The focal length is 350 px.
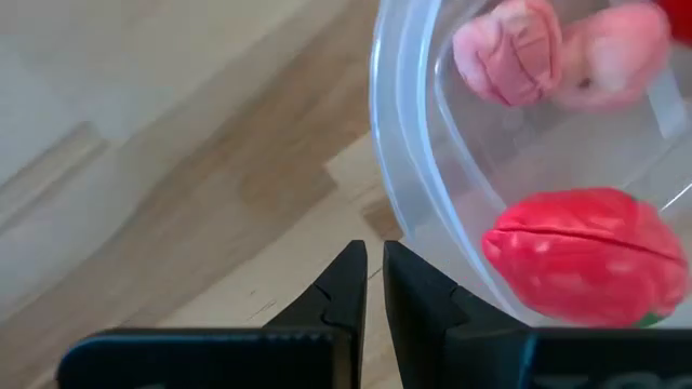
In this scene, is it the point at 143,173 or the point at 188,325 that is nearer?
the point at 143,173

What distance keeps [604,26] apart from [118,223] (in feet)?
0.601

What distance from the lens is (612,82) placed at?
4.49 inches

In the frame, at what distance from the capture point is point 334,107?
129mm

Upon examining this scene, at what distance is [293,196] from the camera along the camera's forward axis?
140 millimetres

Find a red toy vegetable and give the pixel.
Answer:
(589,256)

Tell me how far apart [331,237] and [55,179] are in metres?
0.102

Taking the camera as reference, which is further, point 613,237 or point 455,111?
point 455,111

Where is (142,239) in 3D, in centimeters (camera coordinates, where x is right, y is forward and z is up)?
(-8.1, 13.7, -1.6)

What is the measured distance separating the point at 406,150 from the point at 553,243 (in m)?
0.059

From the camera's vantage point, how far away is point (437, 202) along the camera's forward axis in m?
0.139

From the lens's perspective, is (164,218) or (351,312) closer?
(351,312)

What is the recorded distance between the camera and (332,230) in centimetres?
14.8

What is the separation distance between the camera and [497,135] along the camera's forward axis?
0.139 meters

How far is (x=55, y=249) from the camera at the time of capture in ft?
0.427

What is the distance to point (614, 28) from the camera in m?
0.110

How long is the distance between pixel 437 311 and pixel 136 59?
11.9 centimetres

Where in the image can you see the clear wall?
(434, 162)

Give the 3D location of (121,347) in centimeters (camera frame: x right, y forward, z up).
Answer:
(-2.3, 3.5, -1.5)
